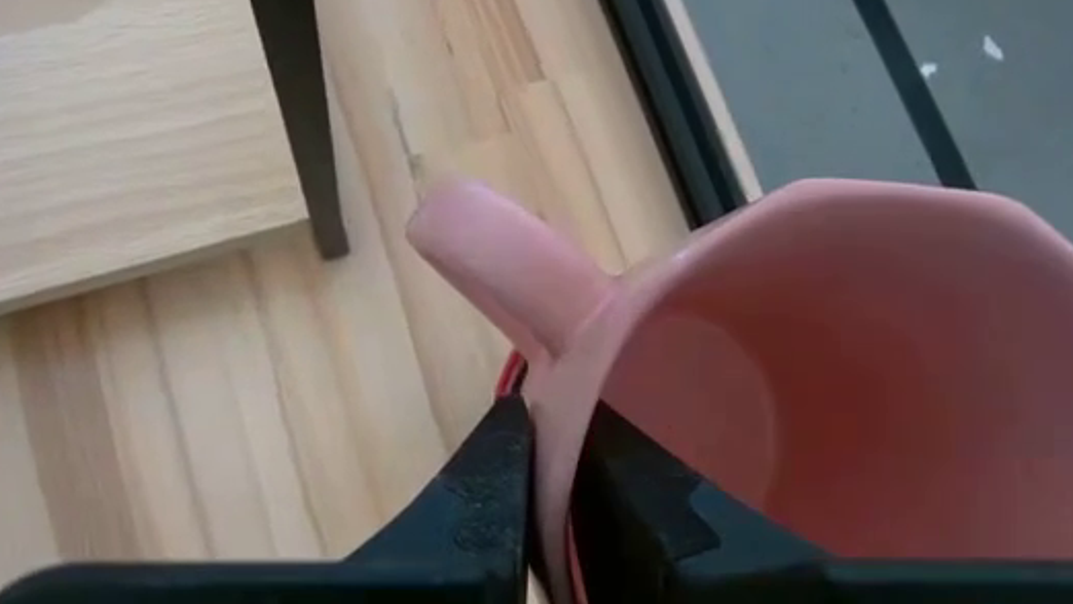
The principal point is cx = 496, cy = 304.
How is the handle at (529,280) positioned relative to the camera? Give its x, y, z in mm, where the axes are x right, y down, z forward.

(5, -4, 98)

camera frame is x right, y down, z forward. where is the pink ceramic mug, in mm?

(70, 8, 120)

